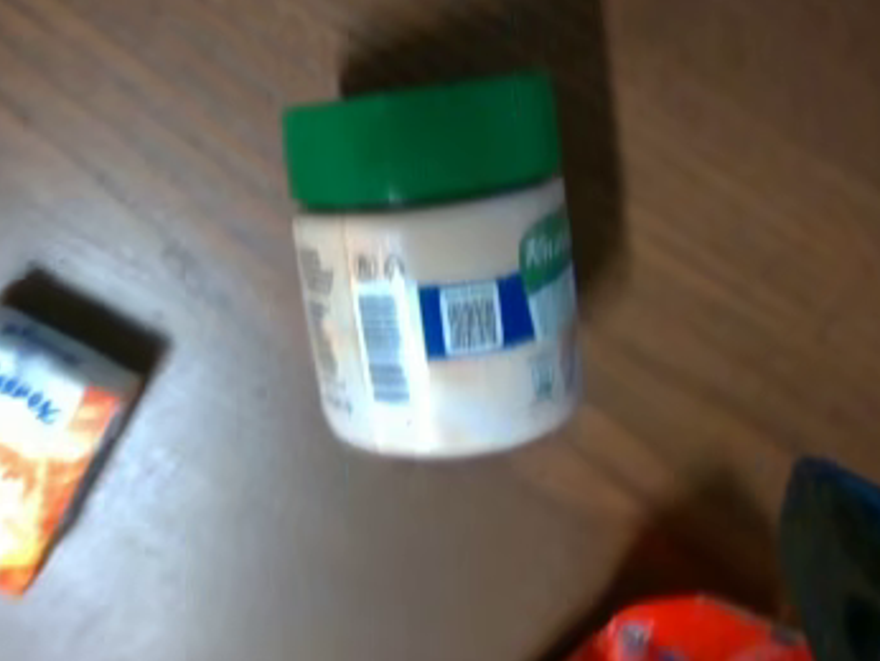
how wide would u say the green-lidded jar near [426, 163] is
2.5 inches
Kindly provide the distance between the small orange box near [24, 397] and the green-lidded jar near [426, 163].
5.2 inches
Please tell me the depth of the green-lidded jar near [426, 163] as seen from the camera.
7.0 inches
